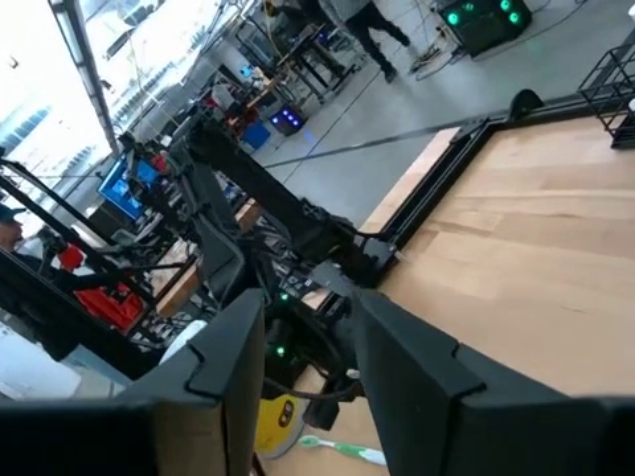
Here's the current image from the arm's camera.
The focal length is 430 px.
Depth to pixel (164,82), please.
In camera coordinates, pixel (164,82) has a depth of 492.2 centimetres.
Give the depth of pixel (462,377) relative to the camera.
The camera is separated from pixel (462,377) by 6.5 centimetres.
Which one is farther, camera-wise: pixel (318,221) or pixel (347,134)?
Comparing pixel (347,134) and pixel (318,221), the more distant object is pixel (347,134).
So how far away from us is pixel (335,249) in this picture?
Relative to the camera, pixel (335,249) sits at a depth of 74.3 centimetres.
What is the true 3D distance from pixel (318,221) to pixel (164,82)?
The segment joining pixel (318,221) and pixel (164,82) has a length of 493.9 centimetres.
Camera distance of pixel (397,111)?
From the lens, pixel (397,111) is about 418.4 centimetres away.
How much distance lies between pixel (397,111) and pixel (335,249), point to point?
The straight-line distance between pixel (397,111) and pixel (335,249) is 372.4 centimetres.
